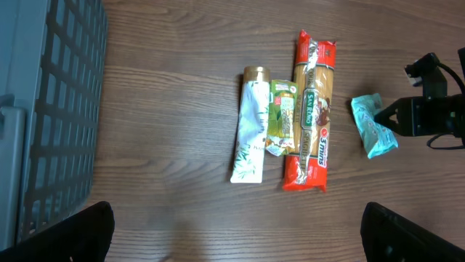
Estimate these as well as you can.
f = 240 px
(1) If I put my fingers on the left side of the green packet seen at x=280, y=145, from the camera's view, are they between the green packet seen at x=280, y=145 and the teal packet seen at x=378, y=138?
Solution: no
(2) If columns are counted from the image's right edge, is the green packet seen at x=280, y=145's column number minus the teal packet seen at x=378, y=138's positive or negative?
Solution: positive
